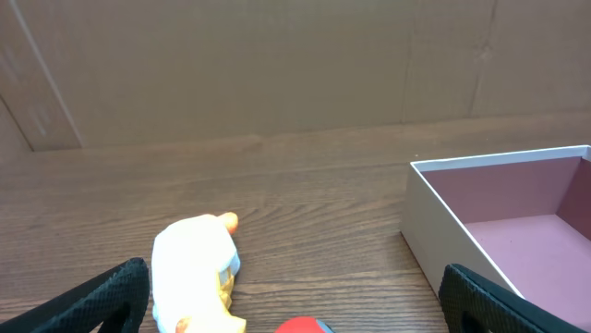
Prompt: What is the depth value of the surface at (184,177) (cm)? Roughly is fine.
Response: 49 centimeters

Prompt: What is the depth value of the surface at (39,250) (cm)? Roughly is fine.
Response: 36 centimeters

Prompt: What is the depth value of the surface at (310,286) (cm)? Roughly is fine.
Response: 29 centimeters

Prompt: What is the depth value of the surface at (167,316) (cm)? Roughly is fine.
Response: 23 centimeters

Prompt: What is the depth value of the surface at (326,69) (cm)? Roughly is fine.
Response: 56 centimeters

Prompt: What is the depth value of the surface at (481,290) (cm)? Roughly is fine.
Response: 8 centimeters

